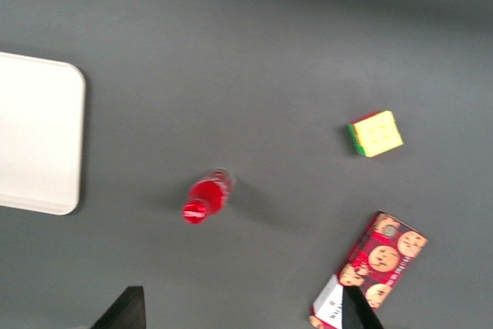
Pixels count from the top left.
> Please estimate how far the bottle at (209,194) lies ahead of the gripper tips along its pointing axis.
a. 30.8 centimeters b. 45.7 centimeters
a
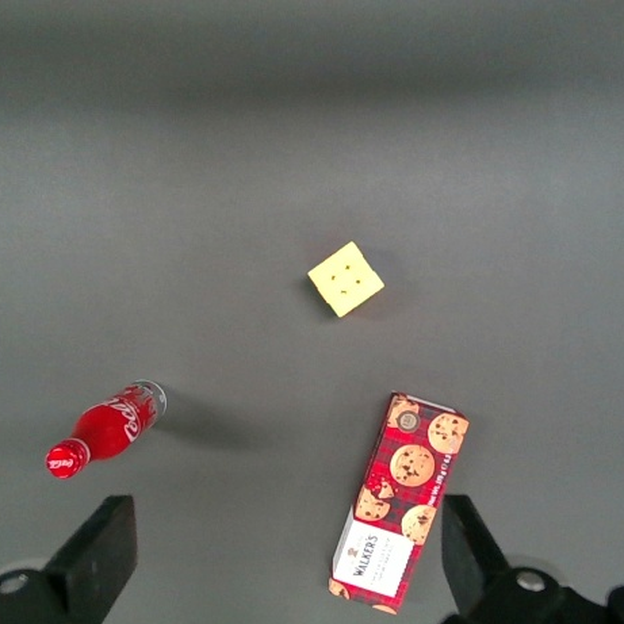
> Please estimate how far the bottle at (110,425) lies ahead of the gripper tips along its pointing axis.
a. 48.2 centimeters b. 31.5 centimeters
b
